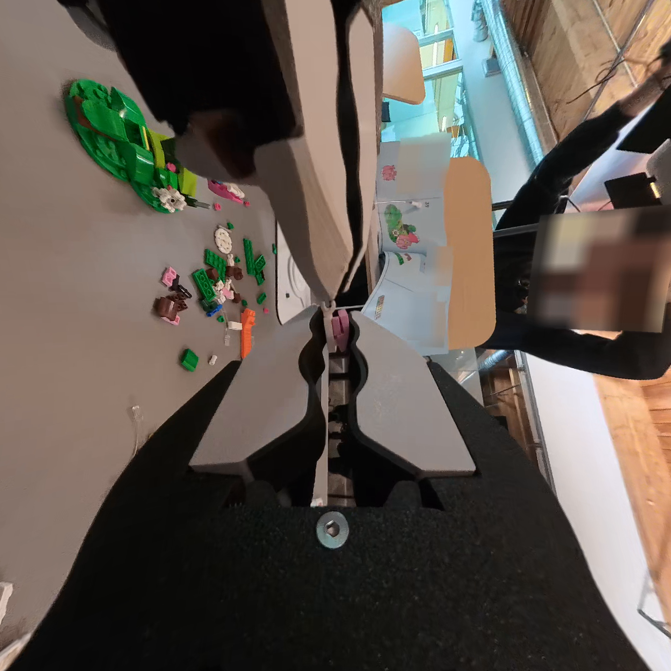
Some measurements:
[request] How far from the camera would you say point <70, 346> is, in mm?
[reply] about 176 mm
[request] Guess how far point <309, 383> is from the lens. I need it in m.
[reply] about 0.085 m
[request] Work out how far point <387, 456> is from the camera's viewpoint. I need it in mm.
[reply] about 66 mm
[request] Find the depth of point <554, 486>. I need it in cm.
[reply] about 315.8 cm
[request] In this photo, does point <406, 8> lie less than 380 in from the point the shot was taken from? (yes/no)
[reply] yes
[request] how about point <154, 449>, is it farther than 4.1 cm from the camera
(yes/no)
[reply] yes
